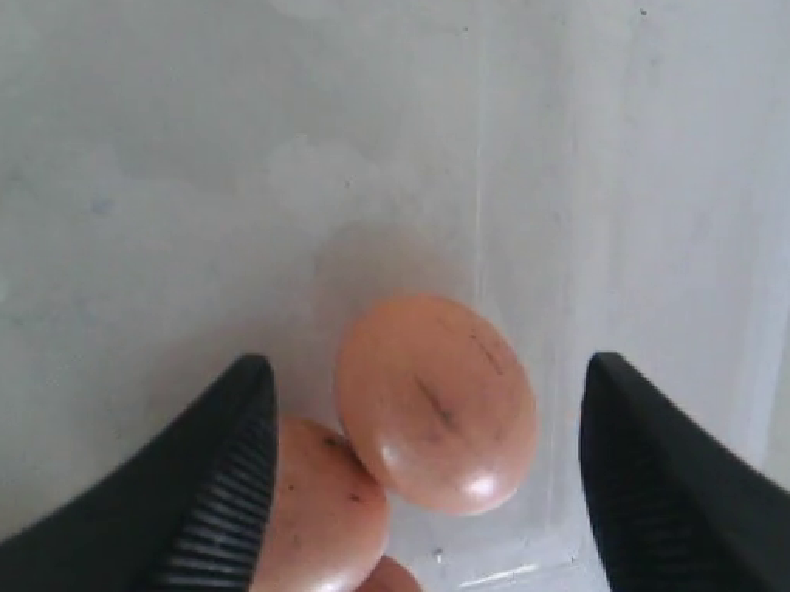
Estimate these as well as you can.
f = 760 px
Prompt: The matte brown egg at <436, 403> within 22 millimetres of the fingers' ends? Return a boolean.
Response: False

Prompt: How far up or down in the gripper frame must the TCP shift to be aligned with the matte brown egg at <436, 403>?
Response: Down by 26 millimetres

